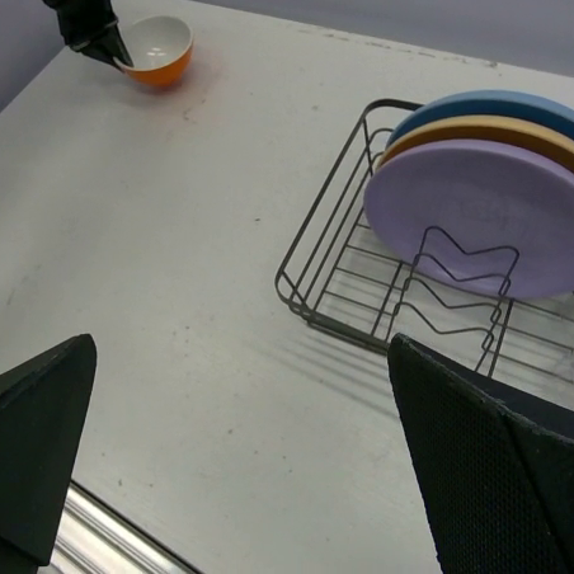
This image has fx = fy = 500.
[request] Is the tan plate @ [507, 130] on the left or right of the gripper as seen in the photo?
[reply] The lateral correction needed for the tan plate @ [507, 130] is to the right.
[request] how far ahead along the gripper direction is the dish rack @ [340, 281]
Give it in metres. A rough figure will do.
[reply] Moving straight along its axis, the tool tip reaches the level of the dish rack @ [340, 281] after 0.26 metres.
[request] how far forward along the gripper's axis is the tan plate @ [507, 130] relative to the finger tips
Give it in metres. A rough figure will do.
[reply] The tan plate @ [507, 130] lies ahead of the gripper tips, along the gripper axis, by 0.22 metres.
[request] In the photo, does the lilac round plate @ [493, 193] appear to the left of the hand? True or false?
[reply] false
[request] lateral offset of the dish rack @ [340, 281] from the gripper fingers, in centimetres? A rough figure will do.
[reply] The lateral shift required before the jaws line up with the dish rack @ [340, 281] is 11 centimetres right.
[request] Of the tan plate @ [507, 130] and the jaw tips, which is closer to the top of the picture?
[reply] The tan plate @ [507, 130] is closer to the top edge than the jaw tips.
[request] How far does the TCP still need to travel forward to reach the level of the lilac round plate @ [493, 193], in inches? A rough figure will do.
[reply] Depth-wise, along the approach, the lilac round plate @ [493, 193] lies in front of the fingers by 8 inches.
